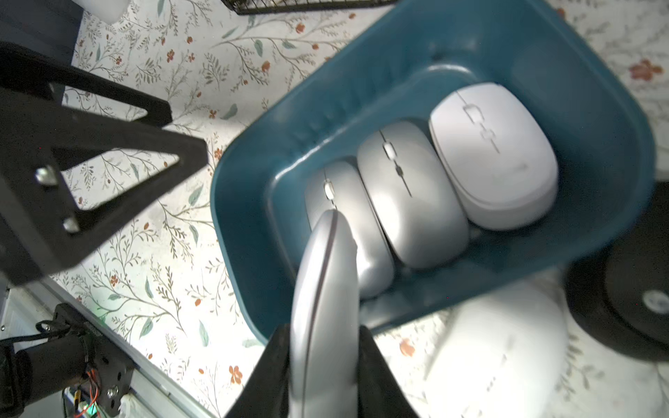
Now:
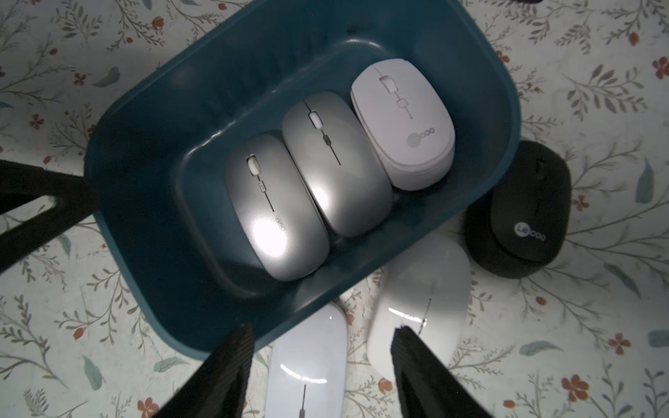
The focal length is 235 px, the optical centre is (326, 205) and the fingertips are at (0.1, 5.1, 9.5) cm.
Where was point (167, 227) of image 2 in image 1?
[259, 236]
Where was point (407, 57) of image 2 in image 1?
[501, 81]
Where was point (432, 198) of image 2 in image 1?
[519, 241]
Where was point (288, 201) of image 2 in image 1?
[357, 227]
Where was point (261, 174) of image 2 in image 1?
[335, 199]
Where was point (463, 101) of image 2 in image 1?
[573, 136]
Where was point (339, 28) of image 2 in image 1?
[422, 57]
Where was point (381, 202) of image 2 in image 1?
[455, 239]
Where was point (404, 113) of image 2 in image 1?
[489, 146]
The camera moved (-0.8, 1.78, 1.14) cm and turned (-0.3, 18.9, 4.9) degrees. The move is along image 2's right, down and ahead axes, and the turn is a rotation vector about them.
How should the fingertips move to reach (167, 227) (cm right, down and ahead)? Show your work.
In image 1: (259, 236)
Lens distortion: small, but non-square pixels can throw off triangulation
Depth ≈ 18.2 cm
Right of the camera = (x − centre x) × depth ÷ focal length = (167 − 326) × 18.2 ÷ 235 = -12.3 cm
Down from the camera = (y − centre y) × depth ÷ focal length = (227 − 205) × 18.2 ÷ 235 = 1.7 cm
Offset = (right, down, depth) − fingertips = (-12.3, 1.7, 18.2) − (0.1, 5.1, 9.5) = (-12.4, -3.4, 8.7) cm
Between the fingers? no
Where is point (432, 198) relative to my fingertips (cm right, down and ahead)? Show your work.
In image 1: (519, 241)
Lens distortion: small, but non-square pixels can throw off triangulation
Depth ≈ 17.3 cm
Right of the camera = (x − centre x) × depth ÷ focal length = (432 − 326) × 17.3 ÷ 235 = 7.8 cm
Down from the camera = (y − centre y) × depth ÷ focal length = (198 − 205) × 17.3 ÷ 235 = -0.5 cm
Offset = (right, down, depth) − fingertips = (7.8, -0.5, 17.3) − (0.1, 5.1, 9.5) = (7.7, -5.6, 7.8) cm
Between the fingers? no
